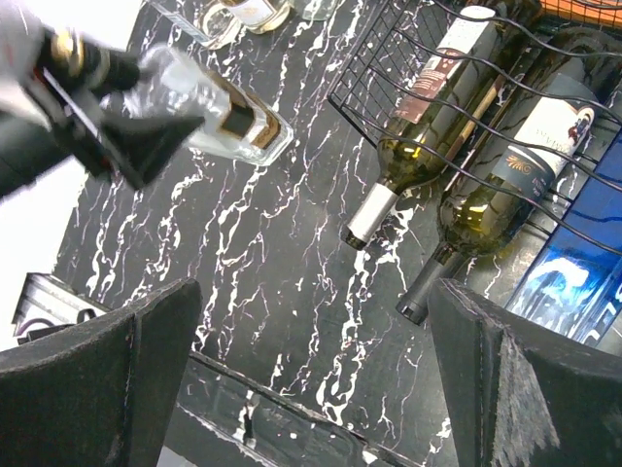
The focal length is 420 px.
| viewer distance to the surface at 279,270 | 533 millimeters |
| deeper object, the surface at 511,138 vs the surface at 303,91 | the surface at 303,91 |
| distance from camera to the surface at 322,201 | 522 millimeters |
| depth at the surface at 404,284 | 450 millimeters |
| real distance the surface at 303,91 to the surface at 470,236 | 324 millimeters |
